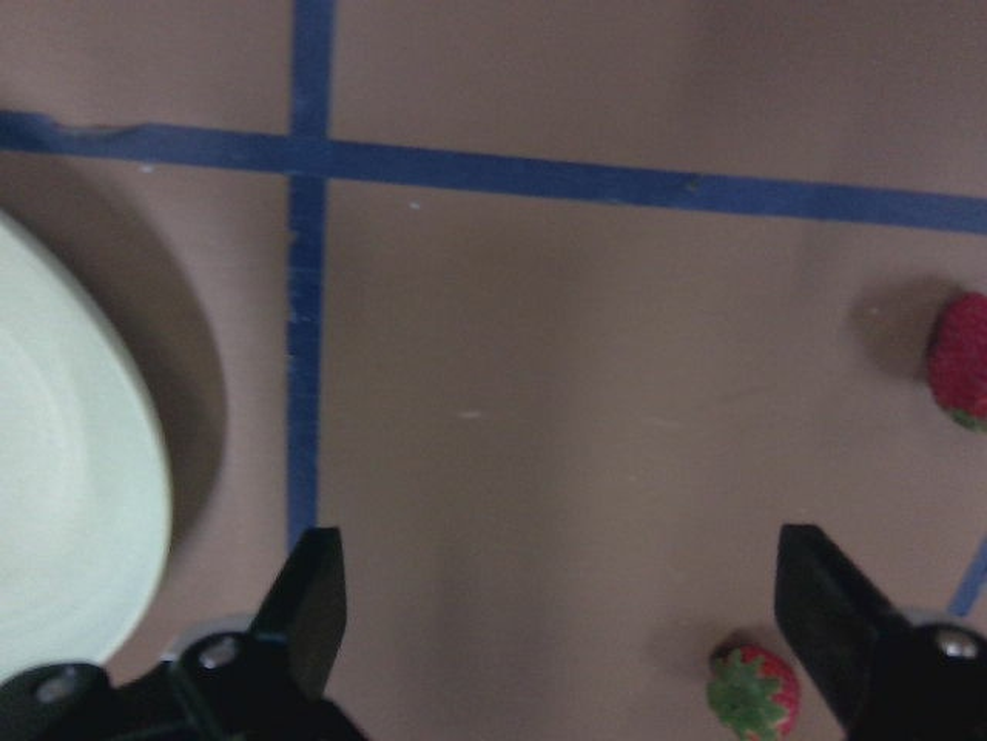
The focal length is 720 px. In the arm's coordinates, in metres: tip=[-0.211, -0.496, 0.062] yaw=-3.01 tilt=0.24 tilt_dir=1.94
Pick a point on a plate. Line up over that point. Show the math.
Plate: at (84, 462)
Where the gripper would land: (534, 405)
Offset right in the image ~ -0.131 m
Offset up in the image ~ -0.007 m
Image right, in the arm's axes = (cos(yaw), sin(yaw)) = (cos(-3.01), sin(-3.01)) = (-0.991, -0.131)
Image up, in the arm's axes = (-sin(yaw), cos(yaw)) = (0.131, -0.991)
Move = offset right * image right + offset up * image up = -0.131 * (-0.991, -0.131) + (-0.007) * (0.131, -0.991) = (0.129, 0.024) m
Target = tip + move = (-0.211, -0.496) + (0.129, 0.024) = (-0.082, -0.472) m
Length of the move = sqrt(0.129**2 + 0.024**2) = 0.131 m
Already lined up (within 0.02 m)? 0.131 >= 0.02, so no
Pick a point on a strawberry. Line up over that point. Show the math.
Strawberry: at (751, 693)
Where the gripper would land: (534, 405)
Offset right in the image ~ 0.075 m
Offset up in the image ~ -0.108 m
Image right, in the arm's axes = (cos(yaw), sin(yaw)) = (cos(-3.01), sin(-3.01)) = (-0.991, -0.131)
Image up, in the arm's axes = (-sin(yaw), cos(yaw)) = (0.131, -0.991)
Move = offset right * image right + offset up * image up = 0.075 * (-0.991, -0.131) + (-0.108) * (0.131, -0.991) = (-0.088, 0.097) m
Target = tip + move = (-0.211, -0.496) + (-0.088, 0.097) = (-0.299, -0.399) m
Length of the move = sqrt((-0.088)**2 + 0.097**2) = 0.131 m
Already lined up (within 0.02 m)? 0.131 >= 0.02, so no
